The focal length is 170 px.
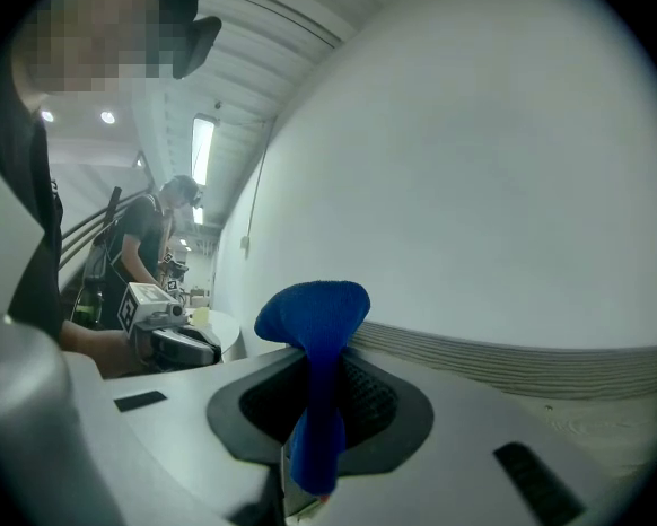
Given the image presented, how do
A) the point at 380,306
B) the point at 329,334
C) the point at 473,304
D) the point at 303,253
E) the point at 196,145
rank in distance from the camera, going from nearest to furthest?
the point at 329,334 < the point at 473,304 < the point at 380,306 < the point at 303,253 < the point at 196,145

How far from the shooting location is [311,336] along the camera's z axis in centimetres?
9.5

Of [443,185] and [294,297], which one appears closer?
[294,297]

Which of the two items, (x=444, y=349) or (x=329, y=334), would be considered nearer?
(x=329, y=334)

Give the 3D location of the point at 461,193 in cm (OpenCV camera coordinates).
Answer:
(19.0, -10.1, 19.9)

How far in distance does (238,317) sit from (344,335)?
127.6 cm

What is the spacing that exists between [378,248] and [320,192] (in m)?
0.29

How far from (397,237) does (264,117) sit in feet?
6.23

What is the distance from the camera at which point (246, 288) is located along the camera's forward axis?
3.355ft

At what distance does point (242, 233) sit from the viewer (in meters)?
1.38

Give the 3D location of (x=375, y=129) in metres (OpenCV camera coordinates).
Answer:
(0.113, -0.324, 0.344)

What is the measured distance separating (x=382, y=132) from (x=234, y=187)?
9.905ft

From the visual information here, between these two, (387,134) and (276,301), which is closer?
(276,301)

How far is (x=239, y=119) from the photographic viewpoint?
1.30 metres

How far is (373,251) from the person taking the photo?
1.029 ft

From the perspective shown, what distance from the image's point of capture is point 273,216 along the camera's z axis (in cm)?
79.0

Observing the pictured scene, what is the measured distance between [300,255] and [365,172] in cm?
30.1

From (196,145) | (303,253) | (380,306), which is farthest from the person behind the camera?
(196,145)

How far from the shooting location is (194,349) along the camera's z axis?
166 mm

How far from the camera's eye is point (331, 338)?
0.09 m

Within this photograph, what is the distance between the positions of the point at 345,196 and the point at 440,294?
0.979 ft

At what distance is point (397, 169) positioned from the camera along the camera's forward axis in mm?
289

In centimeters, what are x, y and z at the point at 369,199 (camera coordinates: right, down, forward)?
(8.5, -13.3, 33.6)
